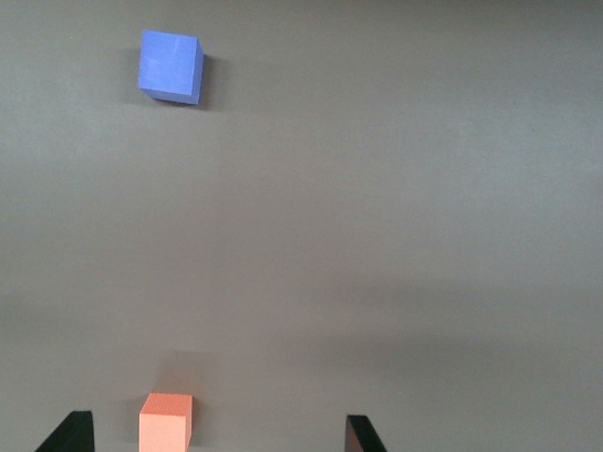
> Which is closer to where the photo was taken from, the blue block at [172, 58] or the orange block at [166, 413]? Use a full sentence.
Comparing the blue block at [172, 58] with the orange block at [166, 413], the nearer to the camera is the blue block.
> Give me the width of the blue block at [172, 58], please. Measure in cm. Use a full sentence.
The physical width of the blue block at [172, 58] comes out to 6.8 cm.
